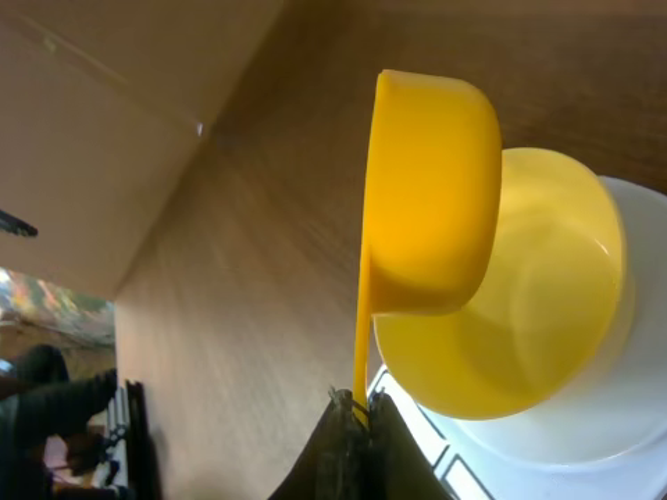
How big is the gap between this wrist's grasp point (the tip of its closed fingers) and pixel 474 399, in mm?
111

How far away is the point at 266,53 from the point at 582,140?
2.242 ft

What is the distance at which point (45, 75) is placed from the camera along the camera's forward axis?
769 millimetres

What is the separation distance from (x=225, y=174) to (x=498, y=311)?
586 mm

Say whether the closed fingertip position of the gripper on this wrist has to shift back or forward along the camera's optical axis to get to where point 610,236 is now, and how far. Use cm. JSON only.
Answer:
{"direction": "forward", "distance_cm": 6.6}

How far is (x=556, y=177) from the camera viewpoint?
0.616 feet

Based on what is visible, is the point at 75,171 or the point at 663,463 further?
the point at 75,171

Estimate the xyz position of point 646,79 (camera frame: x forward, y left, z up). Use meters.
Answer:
(0.252, -0.186, 0.101)

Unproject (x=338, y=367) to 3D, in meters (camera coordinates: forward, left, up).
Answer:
(0.356, -0.004, -0.092)

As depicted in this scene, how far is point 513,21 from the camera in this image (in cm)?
36.0

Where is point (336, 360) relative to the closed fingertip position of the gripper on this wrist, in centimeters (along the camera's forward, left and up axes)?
(26.7, 0.4, -5.3)

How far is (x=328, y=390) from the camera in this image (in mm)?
355

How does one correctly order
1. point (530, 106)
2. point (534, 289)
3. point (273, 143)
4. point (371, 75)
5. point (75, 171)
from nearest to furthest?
1. point (534, 289)
2. point (530, 106)
3. point (371, 75)
4. point (273, 143)
5. point (75, 171)

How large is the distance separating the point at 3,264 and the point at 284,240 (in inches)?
25.60

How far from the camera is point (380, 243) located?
10.2cm

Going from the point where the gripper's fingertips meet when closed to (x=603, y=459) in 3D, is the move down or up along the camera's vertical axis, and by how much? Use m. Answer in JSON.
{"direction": "down", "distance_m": 0.047}

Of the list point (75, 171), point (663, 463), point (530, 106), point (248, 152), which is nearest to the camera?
point (663, 463)

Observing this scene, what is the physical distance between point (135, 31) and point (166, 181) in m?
0.268

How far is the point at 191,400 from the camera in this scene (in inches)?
20.55

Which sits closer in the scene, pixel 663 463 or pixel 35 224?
pixel 663 463

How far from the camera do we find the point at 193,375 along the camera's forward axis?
21.29 inches

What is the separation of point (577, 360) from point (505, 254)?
0.067 m

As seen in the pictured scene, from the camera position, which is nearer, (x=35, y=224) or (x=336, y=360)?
(x=336, y=360)

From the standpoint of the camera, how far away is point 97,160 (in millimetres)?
852

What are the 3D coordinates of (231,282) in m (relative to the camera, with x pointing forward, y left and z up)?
(0.560, 0.123, -0.040)

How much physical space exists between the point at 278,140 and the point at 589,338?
20.23 inches

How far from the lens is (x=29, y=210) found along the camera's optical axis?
843mm
